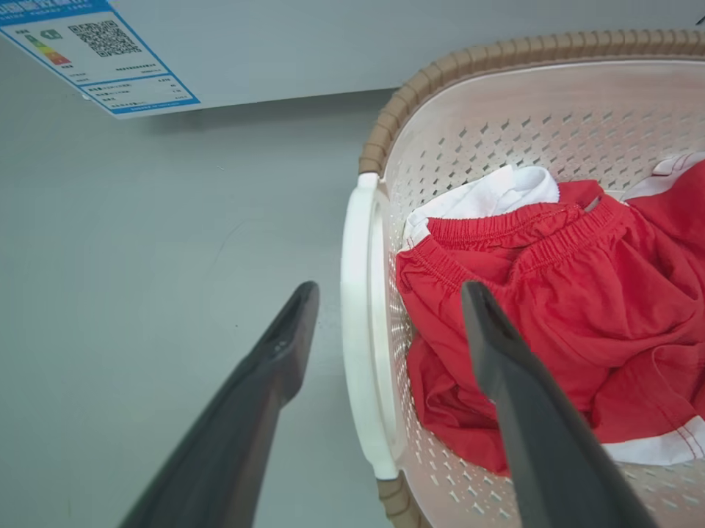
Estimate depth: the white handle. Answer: ~0.123 metres
